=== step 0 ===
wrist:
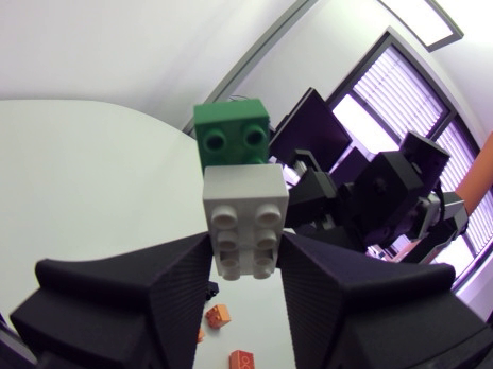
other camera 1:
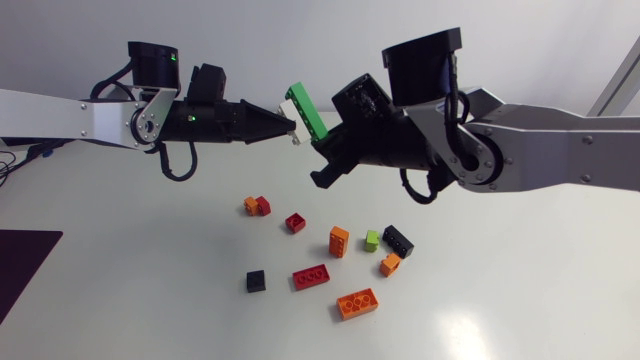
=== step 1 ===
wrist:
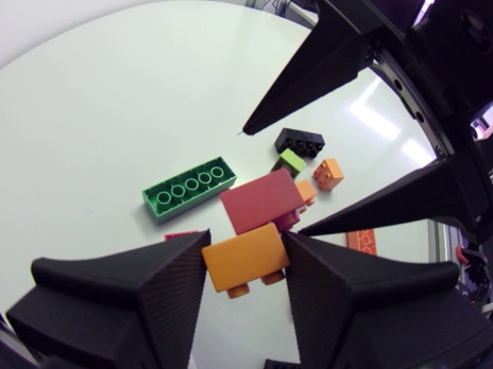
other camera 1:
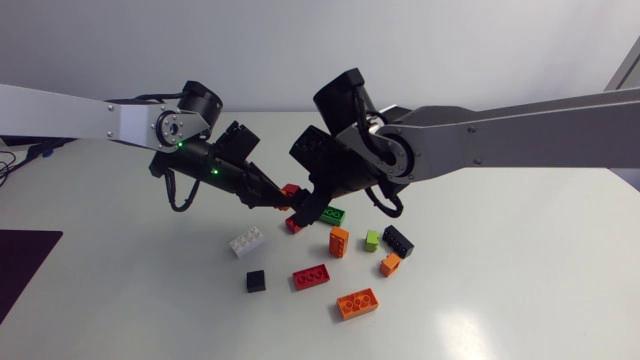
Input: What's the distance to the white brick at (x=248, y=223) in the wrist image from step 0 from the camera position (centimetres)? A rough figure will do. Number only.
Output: 9
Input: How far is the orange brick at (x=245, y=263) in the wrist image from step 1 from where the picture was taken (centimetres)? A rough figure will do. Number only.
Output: 9
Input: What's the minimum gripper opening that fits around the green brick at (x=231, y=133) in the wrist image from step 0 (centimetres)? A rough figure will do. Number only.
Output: 3
